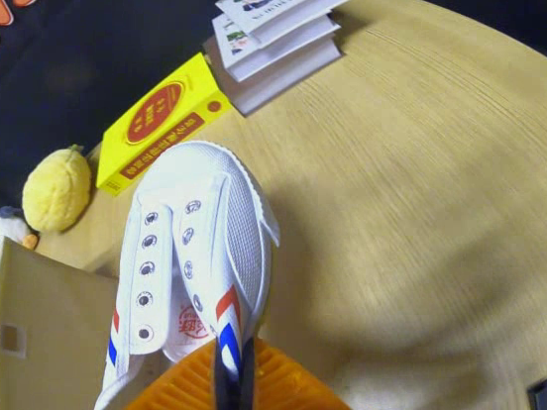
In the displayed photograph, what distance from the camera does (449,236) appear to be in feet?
0.69

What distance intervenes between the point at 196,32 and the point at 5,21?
1.509 ft

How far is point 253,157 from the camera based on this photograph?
362 mm

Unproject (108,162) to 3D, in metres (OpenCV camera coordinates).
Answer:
(-0.274, -0.083, 0.490)

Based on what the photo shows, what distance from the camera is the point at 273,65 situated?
37.7cm

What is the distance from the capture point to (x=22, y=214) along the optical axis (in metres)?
0.63

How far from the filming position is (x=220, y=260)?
137mm

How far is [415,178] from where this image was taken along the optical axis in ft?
0.81

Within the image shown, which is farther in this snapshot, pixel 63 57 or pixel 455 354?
pixel 63 57

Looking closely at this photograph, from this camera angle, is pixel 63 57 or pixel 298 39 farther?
pixel 63 57

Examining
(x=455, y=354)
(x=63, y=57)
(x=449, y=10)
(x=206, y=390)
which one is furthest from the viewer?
(x=63, y=57)

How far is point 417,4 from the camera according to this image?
1.141 ft

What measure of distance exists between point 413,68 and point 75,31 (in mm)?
669

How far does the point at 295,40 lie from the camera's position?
35.5 centimetres

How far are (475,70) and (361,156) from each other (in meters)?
0.17

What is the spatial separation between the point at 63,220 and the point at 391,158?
1.822ft

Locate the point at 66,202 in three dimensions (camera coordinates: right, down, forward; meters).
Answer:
(-0.369, -0.006, 0.500)

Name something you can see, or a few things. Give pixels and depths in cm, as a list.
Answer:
- box (35, 345): 21.3 cm
